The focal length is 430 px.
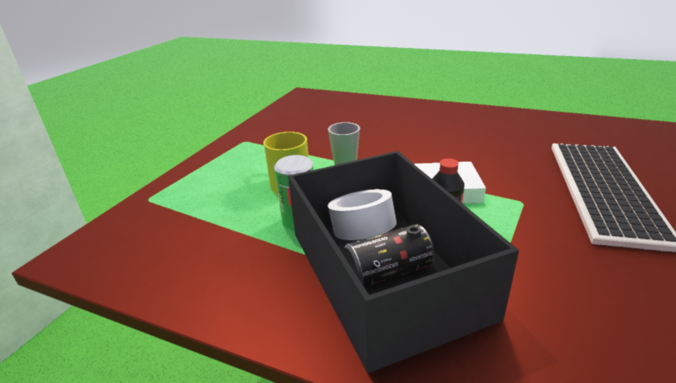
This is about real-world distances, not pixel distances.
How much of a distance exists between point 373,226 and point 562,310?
28.1 cm

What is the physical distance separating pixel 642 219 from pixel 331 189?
20.63 inches

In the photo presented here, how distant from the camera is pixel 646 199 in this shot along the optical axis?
2.516 feet

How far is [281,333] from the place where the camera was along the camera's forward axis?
0.570 metres

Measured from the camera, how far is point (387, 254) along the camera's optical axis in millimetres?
606

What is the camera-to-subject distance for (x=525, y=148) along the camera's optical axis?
3.283 feet

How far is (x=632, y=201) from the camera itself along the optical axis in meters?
0.765

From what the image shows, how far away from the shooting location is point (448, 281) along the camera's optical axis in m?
0.487

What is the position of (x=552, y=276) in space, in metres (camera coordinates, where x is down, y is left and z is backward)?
(0.126, -0.318, -0.638)

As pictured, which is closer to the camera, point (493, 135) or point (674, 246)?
point (674, 246)

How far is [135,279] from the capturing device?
67.5 centimetres

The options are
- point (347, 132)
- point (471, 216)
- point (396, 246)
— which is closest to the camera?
point (471, 216)

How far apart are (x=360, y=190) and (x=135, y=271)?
0.393m

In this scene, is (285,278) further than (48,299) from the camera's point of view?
No

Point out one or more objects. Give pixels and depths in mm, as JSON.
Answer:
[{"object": "keyboard", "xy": [612, 199], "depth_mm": 772}, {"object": "can", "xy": [389, 255], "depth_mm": 606}, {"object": "cup", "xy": [344, 142], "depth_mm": 880}]

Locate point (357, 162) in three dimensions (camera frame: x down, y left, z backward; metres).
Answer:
(-0.049, -0.033, -0.722)

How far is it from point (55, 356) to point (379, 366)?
1465 millimetres

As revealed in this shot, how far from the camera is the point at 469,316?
1.761 ft
